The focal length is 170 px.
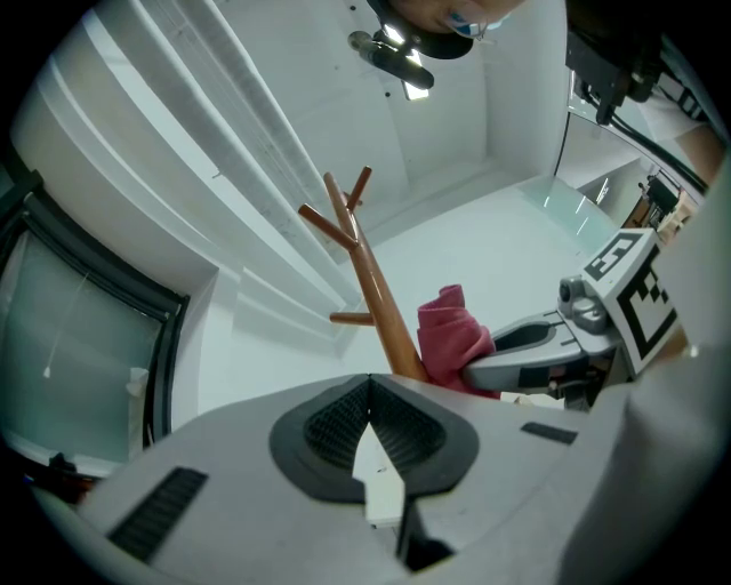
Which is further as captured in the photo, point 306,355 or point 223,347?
point 306,355

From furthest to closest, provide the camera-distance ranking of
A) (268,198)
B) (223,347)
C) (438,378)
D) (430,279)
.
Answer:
(430,279) → (268,198) → (223,347) → (438,378)

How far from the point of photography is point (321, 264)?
3.364ft

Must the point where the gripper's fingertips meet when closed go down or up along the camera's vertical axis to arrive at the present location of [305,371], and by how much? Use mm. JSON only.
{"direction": "down", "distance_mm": 397}

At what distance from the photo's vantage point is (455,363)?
141 millimetres

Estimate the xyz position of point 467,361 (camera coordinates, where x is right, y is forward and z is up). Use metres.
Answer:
(0.092, 0.140, -0.065)

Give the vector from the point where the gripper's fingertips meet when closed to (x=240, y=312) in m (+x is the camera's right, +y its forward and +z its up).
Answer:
(-0.570, 0.546, -0.041)

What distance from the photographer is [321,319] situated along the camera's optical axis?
1.379 metres

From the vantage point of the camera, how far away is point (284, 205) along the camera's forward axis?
696 millimetres

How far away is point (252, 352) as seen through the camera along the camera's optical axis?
0.627 metres

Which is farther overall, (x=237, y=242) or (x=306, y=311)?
(x=306, y=311)

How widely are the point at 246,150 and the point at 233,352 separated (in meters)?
0.773

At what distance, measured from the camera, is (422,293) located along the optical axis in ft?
4.201

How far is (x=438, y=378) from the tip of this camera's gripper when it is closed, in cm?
7.5

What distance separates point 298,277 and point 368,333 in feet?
2.238

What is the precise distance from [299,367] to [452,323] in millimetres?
919

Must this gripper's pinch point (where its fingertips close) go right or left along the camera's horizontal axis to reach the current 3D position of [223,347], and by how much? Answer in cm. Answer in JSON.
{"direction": "left", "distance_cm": 47.8}

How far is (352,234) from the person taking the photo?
23.2 centimetres

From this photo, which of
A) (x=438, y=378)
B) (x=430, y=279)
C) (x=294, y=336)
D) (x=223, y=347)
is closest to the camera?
(x=438, y=378)

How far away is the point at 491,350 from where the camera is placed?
0.136 m

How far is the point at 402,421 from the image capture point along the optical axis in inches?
2.83

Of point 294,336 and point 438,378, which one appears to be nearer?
point 438,378

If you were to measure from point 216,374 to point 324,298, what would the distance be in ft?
3.053

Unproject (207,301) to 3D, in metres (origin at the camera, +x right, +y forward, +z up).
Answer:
(-0.568, 0.479, -0.035)

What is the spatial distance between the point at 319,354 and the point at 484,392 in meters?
1.103

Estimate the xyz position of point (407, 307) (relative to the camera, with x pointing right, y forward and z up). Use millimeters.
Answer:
(295, 1271, -127)

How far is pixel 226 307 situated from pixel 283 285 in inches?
19.92
